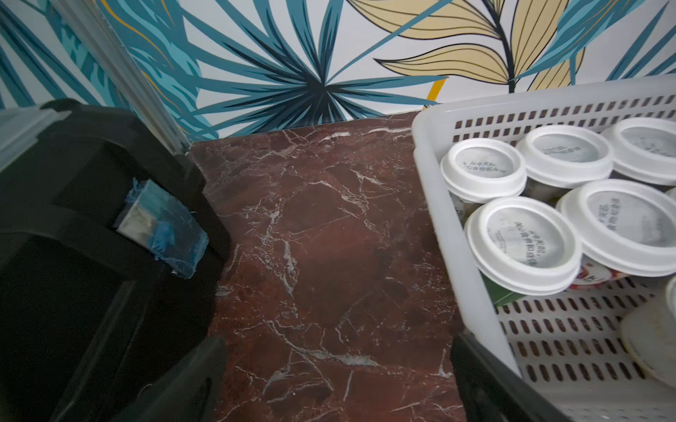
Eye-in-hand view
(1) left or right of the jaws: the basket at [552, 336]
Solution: right
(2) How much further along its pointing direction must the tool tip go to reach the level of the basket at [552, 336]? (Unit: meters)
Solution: 0.070 meters
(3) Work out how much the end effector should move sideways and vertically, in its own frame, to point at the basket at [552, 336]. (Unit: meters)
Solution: 0.181 meters right and 0.091 meters down
